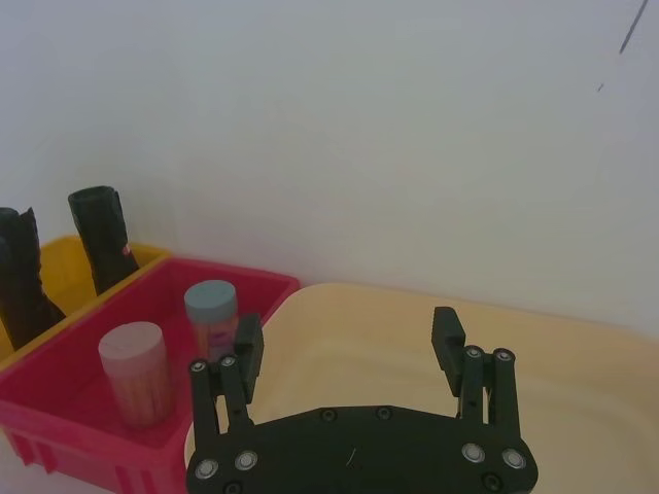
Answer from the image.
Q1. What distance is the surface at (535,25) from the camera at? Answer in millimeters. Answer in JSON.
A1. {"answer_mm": 286}

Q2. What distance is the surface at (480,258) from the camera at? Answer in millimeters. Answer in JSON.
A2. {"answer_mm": 386}

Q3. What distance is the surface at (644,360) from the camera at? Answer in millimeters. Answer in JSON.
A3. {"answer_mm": 352}

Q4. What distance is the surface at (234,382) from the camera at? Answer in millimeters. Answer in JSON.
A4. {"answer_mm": 141}

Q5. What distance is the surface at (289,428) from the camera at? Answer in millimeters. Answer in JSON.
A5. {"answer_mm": 112}

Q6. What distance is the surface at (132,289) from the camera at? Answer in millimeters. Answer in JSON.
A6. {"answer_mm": 433}

